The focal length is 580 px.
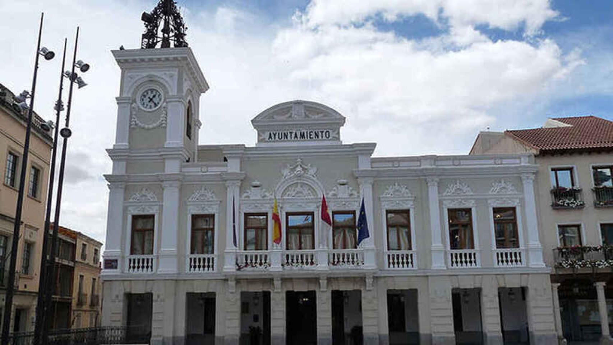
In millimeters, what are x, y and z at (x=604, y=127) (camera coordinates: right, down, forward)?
(13376, -2024, 25828)

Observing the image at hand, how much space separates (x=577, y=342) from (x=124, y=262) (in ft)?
61.0

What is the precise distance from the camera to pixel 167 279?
74.6 feet

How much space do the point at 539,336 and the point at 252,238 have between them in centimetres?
1179

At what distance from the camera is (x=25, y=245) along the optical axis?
82.7ft

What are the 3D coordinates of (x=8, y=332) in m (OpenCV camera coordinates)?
(-7.85, 4.23, 15.16)

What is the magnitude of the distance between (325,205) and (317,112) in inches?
165

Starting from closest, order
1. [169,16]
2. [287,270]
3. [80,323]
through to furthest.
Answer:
[287,270], [169,16], [80,323]

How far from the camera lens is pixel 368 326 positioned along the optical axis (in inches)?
877

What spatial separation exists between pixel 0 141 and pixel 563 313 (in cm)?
2424

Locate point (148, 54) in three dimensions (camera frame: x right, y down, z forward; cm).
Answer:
(-680, -511, 2484)

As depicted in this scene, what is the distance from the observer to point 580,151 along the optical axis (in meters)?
24.0

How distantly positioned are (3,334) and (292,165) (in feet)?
40.9

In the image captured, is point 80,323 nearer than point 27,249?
No

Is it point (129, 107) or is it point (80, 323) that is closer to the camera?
point (129, 107)

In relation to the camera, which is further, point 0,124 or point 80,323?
point 80,323

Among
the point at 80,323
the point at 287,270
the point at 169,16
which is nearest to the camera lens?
the point at 287,270

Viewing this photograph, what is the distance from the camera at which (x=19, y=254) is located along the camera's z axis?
24.4m

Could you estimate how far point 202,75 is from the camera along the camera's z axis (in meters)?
27.5

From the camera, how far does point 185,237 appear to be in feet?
77.0

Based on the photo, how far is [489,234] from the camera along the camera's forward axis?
2323cm

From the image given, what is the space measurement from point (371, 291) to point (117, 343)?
32.7 feet

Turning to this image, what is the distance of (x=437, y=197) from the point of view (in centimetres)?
2353
